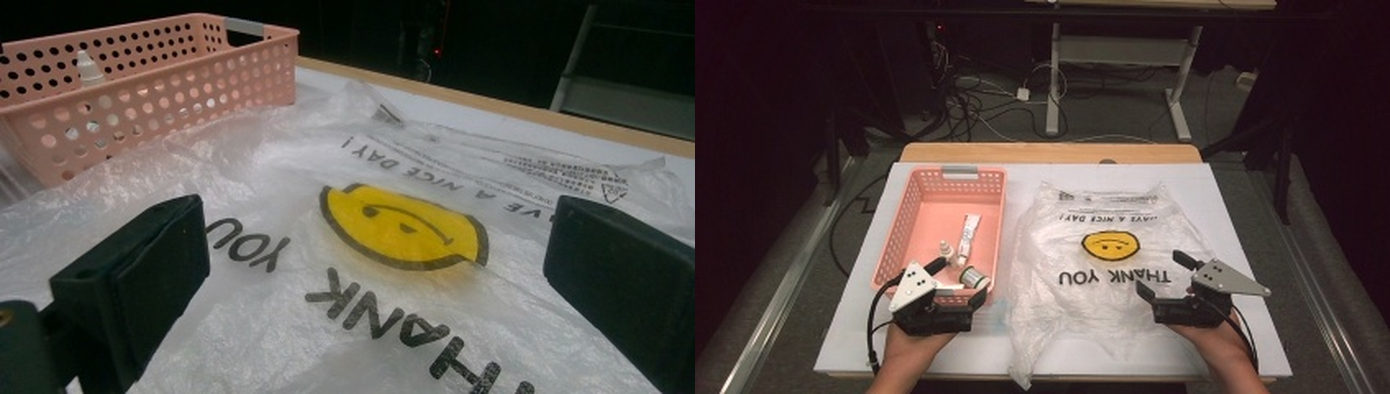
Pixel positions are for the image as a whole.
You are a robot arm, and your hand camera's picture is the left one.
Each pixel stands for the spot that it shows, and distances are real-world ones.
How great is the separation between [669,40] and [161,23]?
5.703 feet

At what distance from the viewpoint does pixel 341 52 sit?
5.103 ft

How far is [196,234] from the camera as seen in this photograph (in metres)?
0.084

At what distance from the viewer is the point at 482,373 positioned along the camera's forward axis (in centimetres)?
16.6

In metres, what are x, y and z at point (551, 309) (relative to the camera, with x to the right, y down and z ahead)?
(0.111, 0.061, 0.192)

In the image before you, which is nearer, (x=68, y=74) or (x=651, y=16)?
(x=68, y=74)

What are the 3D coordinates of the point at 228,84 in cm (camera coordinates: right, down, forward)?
(-11.9, -11.3, 35.7)

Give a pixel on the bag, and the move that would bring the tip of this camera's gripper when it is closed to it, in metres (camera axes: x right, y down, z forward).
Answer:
(394, 222), offset (0.023, 0.011, 0.131)

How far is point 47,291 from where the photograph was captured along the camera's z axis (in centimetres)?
20.8

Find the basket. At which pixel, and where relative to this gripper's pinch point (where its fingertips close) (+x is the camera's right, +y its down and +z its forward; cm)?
(148, 80), offset (-17.4, -10.2, 18.1)

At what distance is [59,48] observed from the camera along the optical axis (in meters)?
0.404

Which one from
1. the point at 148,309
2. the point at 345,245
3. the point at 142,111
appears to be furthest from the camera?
the point at 142,111

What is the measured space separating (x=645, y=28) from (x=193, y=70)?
1634mm

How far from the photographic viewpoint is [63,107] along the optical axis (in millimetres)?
254

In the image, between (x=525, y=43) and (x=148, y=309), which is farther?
(x=525, y=43)

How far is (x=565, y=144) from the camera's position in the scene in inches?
13.65

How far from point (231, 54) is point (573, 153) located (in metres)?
0.340

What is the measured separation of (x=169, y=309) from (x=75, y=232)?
237mm

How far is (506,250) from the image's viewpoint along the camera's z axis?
0.227 metres
